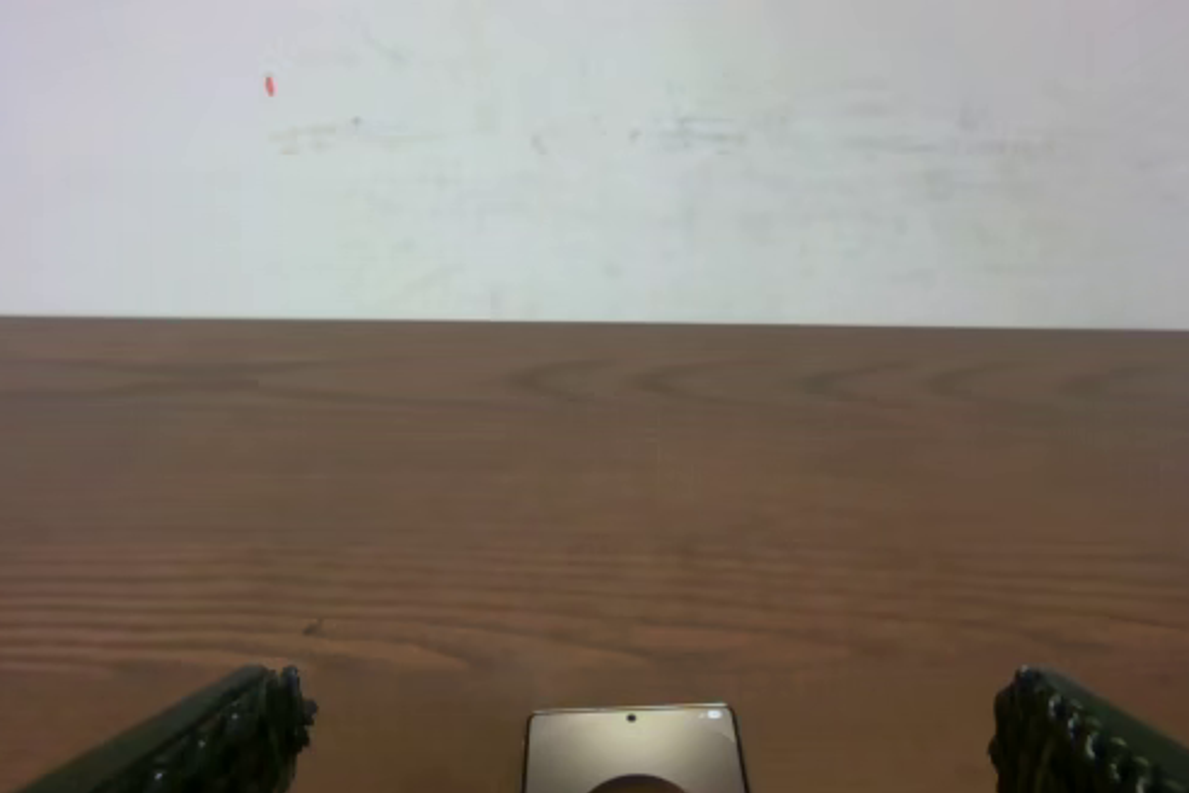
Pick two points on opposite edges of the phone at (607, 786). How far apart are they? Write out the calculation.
Actual size ≈ 7.7 cm
Edges: (523, 786), (747, 786)
Size in pixels = 747 - 523 = 224 px
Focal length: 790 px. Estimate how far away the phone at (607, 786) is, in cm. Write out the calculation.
Distance from the camera = focal length * actual size / size in pixels = 790 * 7.7 / 224 = 27.2 cm
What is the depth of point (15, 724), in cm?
27.8
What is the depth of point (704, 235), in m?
0.59
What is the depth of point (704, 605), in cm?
34.5
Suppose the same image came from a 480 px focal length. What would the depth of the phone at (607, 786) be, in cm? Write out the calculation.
Distance from the camera = focal length * actual size / size in pixels = 480 * 7.7 / 224 = 16.5 cm
